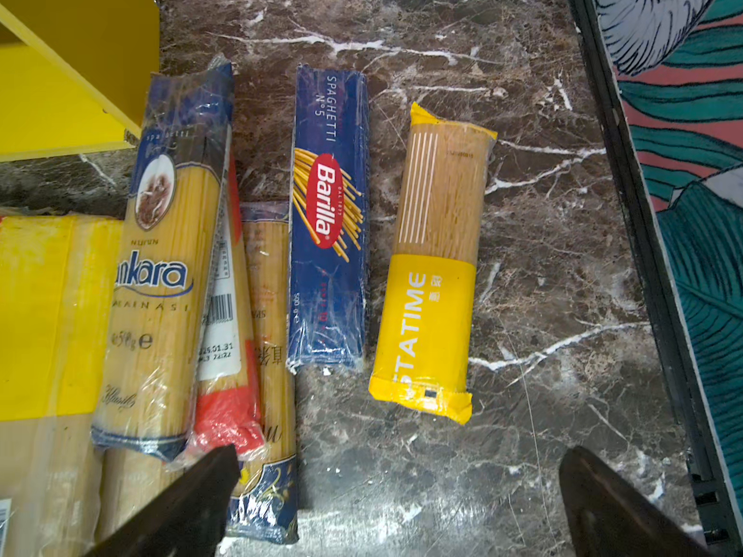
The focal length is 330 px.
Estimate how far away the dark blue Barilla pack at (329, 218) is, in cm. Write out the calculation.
True size ≈ 26.2 cm
Edge pixels: (326, 364), (333, 70)
Size in pixels = √((333 - 326)² + (364 - 70)²) = 294 px
Distance = focal length · true size / size in pixels = 330 · 26.2 / 294 = 29.4 cm
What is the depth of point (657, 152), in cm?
38.2
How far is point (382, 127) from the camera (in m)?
0.35
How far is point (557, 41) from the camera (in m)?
0.38
